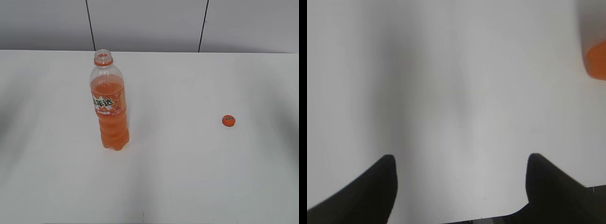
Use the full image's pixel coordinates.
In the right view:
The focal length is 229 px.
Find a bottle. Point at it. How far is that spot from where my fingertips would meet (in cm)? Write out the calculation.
Where the fingertips would meet: pixel (461, 171), depth ≈ 12.0 cm
Bottle: pixel (596, 61), depth ≈ 30.1 cm
Forward = object depth - fingertip depth = 30.1 - 12.0 = 18.1 cm
Right of the fingertips ≈ 17.9 cm
Down from the fingertips ≈ -9.1 cm
Distance = √(forward² + right² + down²) = √(18.1² + 17.9² + (-9.1)²) = 27.0 cm
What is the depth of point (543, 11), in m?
0.32
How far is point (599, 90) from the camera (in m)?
0.33
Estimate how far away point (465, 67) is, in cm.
31.7
